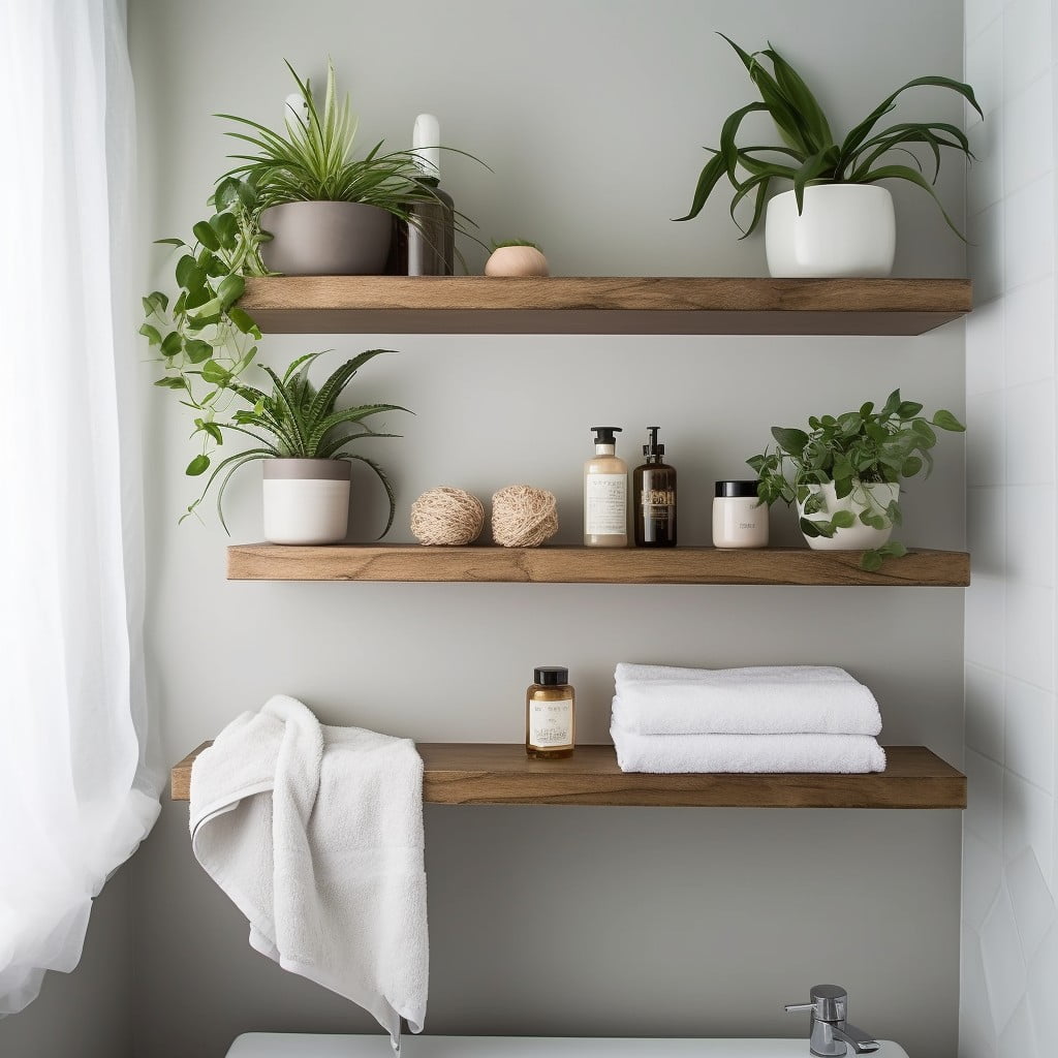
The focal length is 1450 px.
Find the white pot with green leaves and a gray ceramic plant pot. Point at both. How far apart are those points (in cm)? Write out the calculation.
White pot with green leaves: pixel (827, 174), depth ≈ 205.4 cm
Gray ceramic plant pot: pixel (325, 238), depth ≈ 197.7 cm
Gap across the image ≈ 70.6 cm
Depth gap = 205.4 - 197.7 = 7.7 cm
Distance = √(gap across the image² + depth gap²) = √(70.6² + 7.7²) = 71.0 cm
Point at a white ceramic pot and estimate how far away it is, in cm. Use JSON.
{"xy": [832, 231], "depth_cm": 198.1}
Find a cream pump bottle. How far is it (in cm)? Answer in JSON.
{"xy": [605, 493], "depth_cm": 203.0}
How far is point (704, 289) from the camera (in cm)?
195.6
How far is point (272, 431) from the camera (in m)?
2.078
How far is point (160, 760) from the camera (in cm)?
216.6
